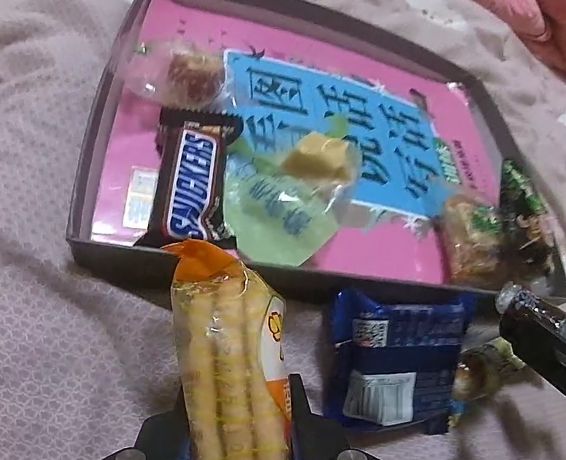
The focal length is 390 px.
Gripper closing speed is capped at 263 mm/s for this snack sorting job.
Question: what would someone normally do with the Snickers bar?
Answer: It's normally eaten as a sweet snack.

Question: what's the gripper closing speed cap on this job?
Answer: The closing speed is capped at 263 mm/s.

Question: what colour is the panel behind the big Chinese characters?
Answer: The panel behind the big characters is light blue.

Question: What depth would a depth sensor at the camera report for the blue packet near (394, 357), in inches?
Answer: 5.8 in

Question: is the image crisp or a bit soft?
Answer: It's a bit soft and grainy, with the small print hard to read.

